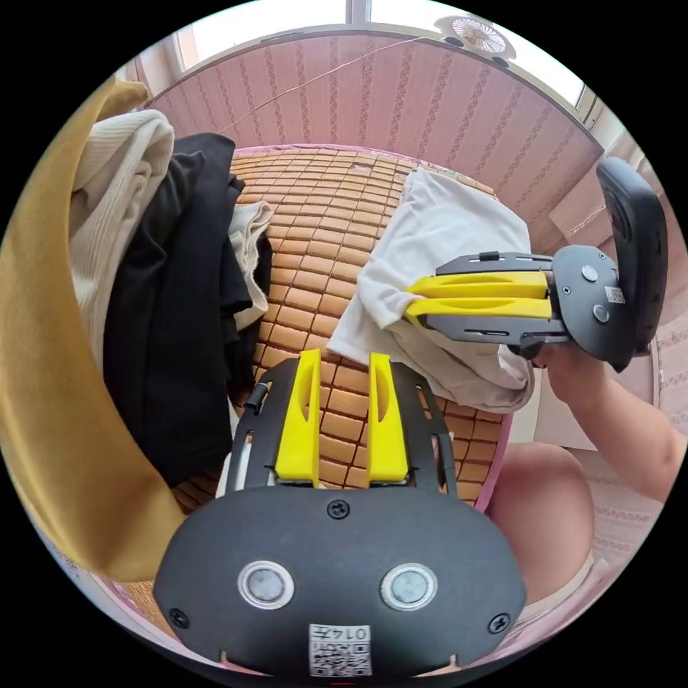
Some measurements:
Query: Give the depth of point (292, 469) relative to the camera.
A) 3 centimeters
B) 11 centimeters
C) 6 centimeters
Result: C
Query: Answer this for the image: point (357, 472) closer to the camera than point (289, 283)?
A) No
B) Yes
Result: B
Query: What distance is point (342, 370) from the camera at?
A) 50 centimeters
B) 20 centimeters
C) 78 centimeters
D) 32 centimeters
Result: B
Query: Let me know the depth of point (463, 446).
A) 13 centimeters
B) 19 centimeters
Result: B
